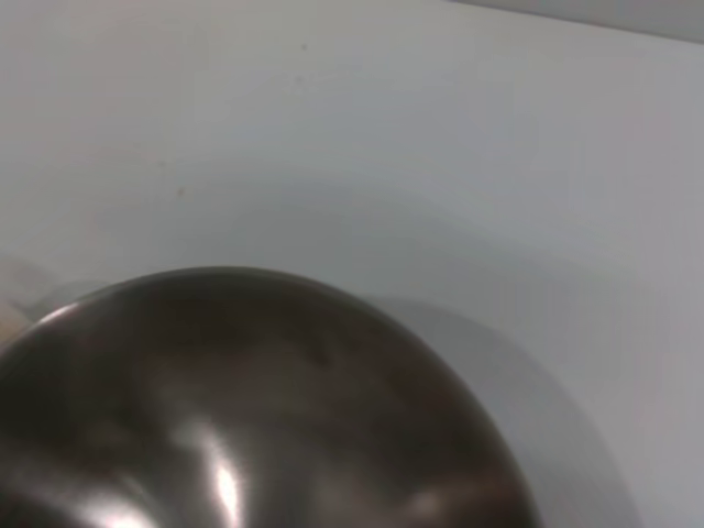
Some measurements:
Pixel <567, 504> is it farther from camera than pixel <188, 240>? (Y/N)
N
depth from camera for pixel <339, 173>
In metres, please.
It's roughly 0.337 m from the lens.
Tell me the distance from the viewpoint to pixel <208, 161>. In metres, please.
Roughly 0.361 m.
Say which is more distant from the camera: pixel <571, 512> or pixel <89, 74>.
Pixel <89, 74> lies farther out.
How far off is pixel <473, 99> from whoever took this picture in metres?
About 0.340 m.
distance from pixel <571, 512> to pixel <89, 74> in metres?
Close to 0.363 m.
